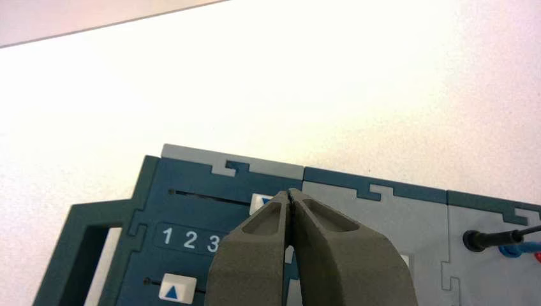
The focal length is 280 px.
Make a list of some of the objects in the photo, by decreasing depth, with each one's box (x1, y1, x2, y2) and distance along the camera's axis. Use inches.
1. blue gray task board: [34, 144, 541, 306]; 7.1 in
2. blue plug: [498, 242, 541, 258]; 6.8 in
3. black probe plug: [463, 226, 541, 252]; 6.8 in

